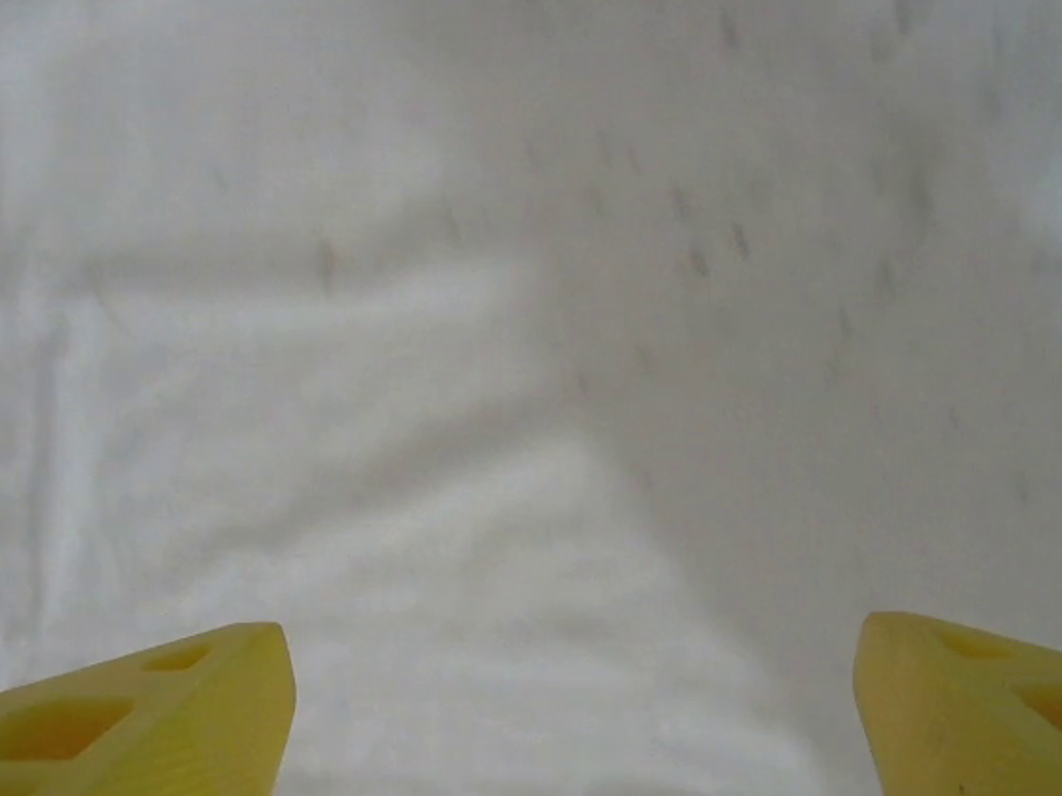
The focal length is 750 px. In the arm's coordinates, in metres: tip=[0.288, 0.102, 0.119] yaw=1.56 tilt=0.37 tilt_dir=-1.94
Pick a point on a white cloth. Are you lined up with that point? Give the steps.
White cloth: pixel (560, 313)
Where the gripper would land: (713, 386)
Gap right in the picture ≈ -0.040 m
Gap up in the picture ≈ 0.017 m
Picture right, in the arm's axes = (cos(yaw), sin(yaw)) = (cos(1.56), sin(1.56)) = (0.011, 1.000)
Picture up, in the arm's axes = (-sin(yaw), cos(yaw)) = (-1.000, 0.011)
Move = gap right * picture right + gap up * picture up = -0.040 * (0.011, 1.000) + 0.017 * (-1.000, 0.011) = (-0.017, -0.040) m
New position = tip + move = (0.288, 0.102) + (-0.017, -0.040) = (0.271, 0.062) m
Length of the move = sqrt((-0.017)^2 + (-0.040)^2) = 0.043 m
Lined up (within 0.02 m)? 0.043 >= 0.02, so no
